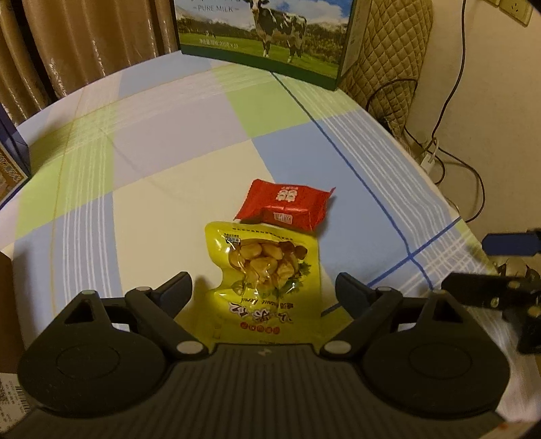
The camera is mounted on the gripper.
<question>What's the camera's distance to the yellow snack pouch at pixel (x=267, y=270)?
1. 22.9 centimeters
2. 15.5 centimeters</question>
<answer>2. 15.5 centimeters</answer>
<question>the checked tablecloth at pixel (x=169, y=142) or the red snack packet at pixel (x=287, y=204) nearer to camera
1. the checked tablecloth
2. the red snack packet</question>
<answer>2. the red snack packet</answer>
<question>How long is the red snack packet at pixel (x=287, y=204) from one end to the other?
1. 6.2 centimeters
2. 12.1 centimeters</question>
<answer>1. 6.2 centimeters</answer>
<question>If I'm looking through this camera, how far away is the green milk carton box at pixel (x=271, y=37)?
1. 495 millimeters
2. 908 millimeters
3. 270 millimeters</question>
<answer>3. 270 millimeters</answer>
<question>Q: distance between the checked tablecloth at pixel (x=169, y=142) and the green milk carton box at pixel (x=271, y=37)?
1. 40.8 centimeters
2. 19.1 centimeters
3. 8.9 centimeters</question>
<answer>2. 19.1 centimeters</answer>
